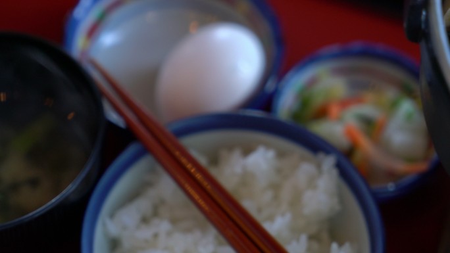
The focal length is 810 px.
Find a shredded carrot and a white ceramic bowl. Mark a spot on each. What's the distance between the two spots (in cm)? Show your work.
Shredded carrot: pixel (380, 155), depth ≈ 38.3 cm
White ceramic bowl: pixel (358, 78), depth ≈ 41.6 cm
Offset in the image plane ≈ 3.9 cm
Depth offset = 41.6 - 38.3 = 3.3 cm
Total distance = sqrt(offset in the image plane^2 + depth offset^2) = sqrt(3.9^2 + 3.3^2) = 5.1 cm
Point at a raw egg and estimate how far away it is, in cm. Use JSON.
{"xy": [209, 71], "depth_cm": 38.0}
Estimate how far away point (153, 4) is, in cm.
43.8
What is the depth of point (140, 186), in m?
0.34
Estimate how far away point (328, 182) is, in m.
0.33
